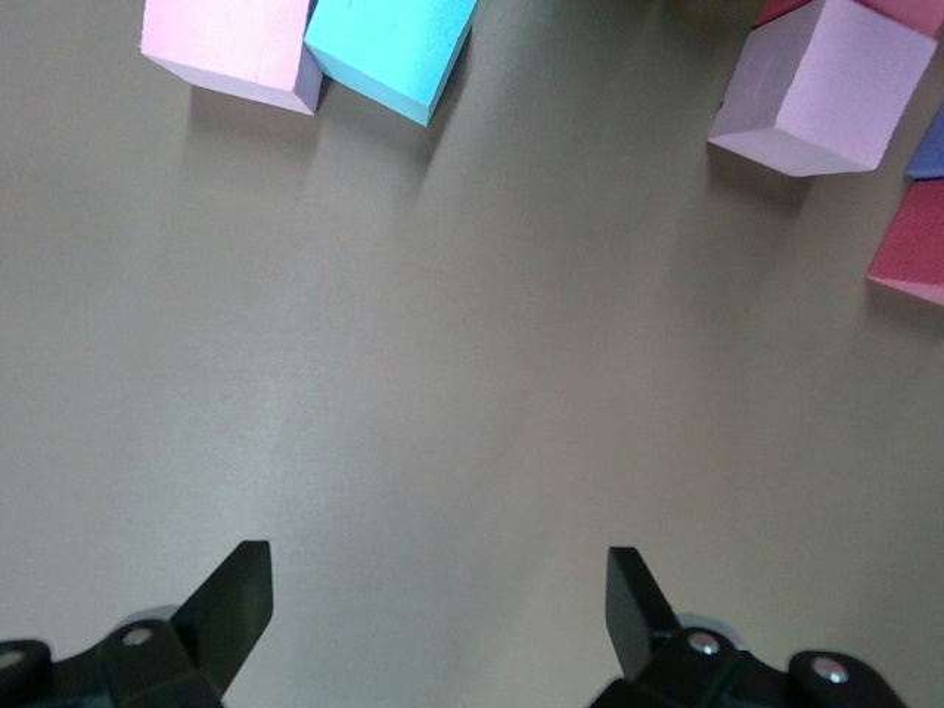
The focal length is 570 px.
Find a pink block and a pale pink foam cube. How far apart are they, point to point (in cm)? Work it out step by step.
Pink block: at (233, 47), depth ≈ 23.7 cm
Pale pink foam cube: at (823, 81), depth ≈ 26.1 cm
Difference in the image plane ≈ 26.1 cm
Depth difference = 26.1 - 23.7 = 2.4 cm
Total distance = √(difference in the image plane² + depth difference²) = √(26.1² + 2.4²) = 26.2 cm
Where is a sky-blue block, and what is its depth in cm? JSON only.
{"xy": [391, 50], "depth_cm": 24.2}
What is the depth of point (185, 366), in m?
0.327
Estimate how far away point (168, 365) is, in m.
0.326
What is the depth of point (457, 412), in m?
0.349
